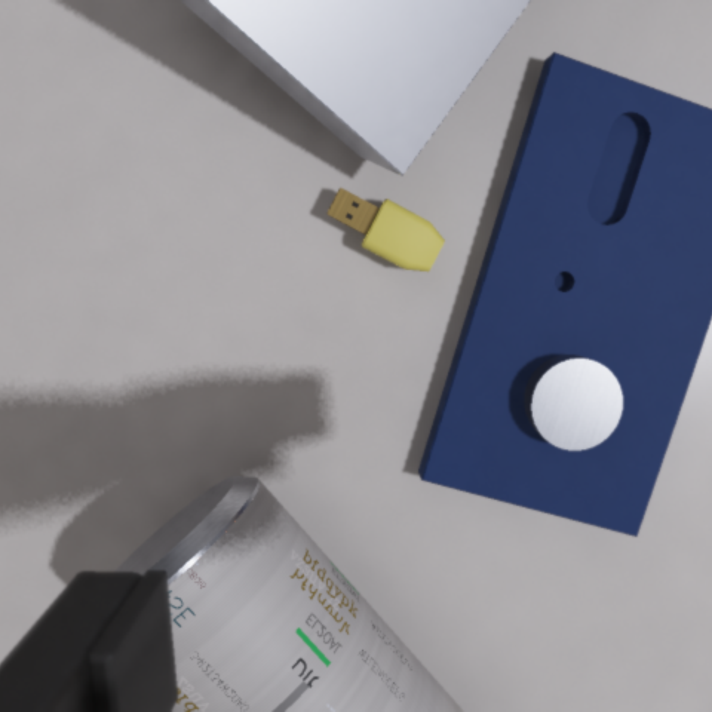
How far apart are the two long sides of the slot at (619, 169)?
1cm
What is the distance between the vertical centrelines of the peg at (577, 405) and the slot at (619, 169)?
7cm
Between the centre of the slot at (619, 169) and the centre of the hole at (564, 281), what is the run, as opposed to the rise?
3cm
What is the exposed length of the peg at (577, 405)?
1cm
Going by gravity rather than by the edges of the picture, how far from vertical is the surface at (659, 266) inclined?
90°
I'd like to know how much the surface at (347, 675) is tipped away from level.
42°
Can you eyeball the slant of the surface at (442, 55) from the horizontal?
28°
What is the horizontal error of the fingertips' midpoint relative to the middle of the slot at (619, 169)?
9cm
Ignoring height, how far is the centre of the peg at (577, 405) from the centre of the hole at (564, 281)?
3cm
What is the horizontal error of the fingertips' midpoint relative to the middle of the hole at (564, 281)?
6cm
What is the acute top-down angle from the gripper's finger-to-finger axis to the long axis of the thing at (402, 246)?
27°
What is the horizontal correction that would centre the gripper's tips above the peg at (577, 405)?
4cm
